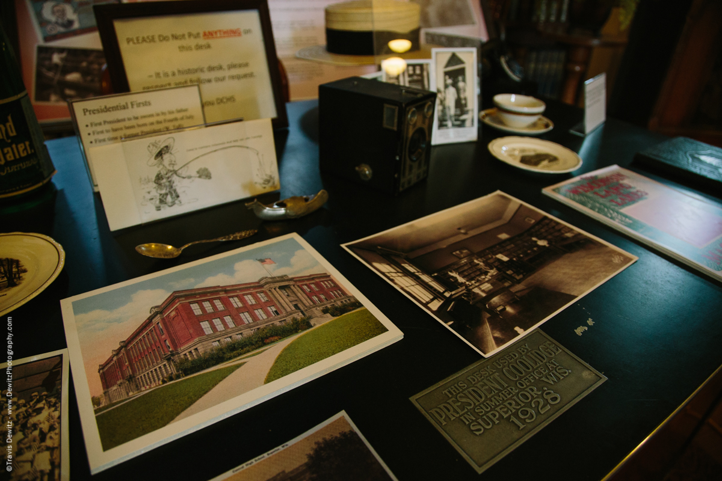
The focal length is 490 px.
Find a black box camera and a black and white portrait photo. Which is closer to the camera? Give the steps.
Black box camera: at (375, 132), depth ≈ 60.6 cm
Black and white portrait photo: at (455, 94), depth ≈ 76.7 cm
Depths: 60.6 < 76.7
Closer to the camera: black box camera
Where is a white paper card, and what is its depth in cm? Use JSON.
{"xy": [185, 171], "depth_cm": 55.9}
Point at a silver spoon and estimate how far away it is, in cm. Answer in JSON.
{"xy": [177, 250], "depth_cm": 50.8}
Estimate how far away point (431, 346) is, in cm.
42.3
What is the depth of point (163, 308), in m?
0.442
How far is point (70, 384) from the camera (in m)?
0.381
